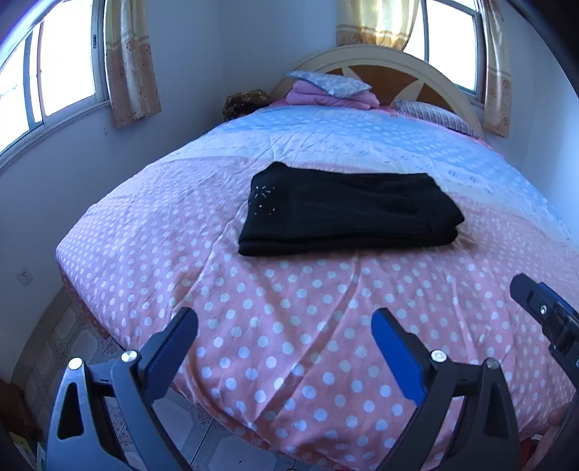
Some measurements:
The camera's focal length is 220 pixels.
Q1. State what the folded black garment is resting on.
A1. The folded black garment is on the bed.

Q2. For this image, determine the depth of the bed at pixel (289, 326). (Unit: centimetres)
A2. 18.1 cm

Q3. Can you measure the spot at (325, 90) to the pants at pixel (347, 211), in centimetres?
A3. 128.9 cm

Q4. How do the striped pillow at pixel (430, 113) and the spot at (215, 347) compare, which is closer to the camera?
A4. the spot at (215, 347)

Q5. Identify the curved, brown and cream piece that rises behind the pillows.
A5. a headboard

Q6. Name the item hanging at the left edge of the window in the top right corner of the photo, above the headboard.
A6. a curtain

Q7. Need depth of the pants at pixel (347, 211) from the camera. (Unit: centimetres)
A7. 25.4 cm

